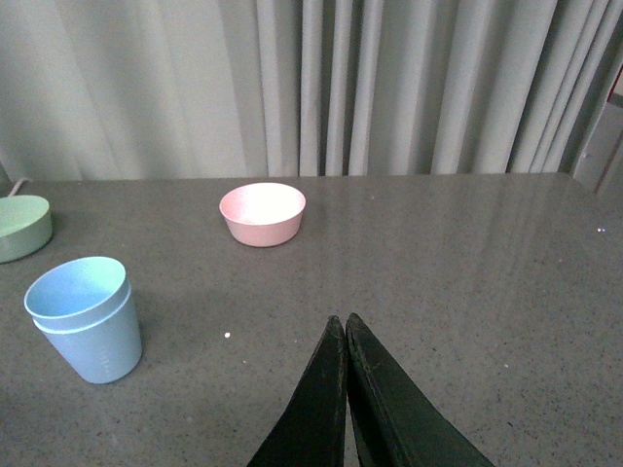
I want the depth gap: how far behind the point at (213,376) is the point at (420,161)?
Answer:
38.0 cm.
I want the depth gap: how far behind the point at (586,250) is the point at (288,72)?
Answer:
8.8 cm.
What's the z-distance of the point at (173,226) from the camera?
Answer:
57.9 cm.
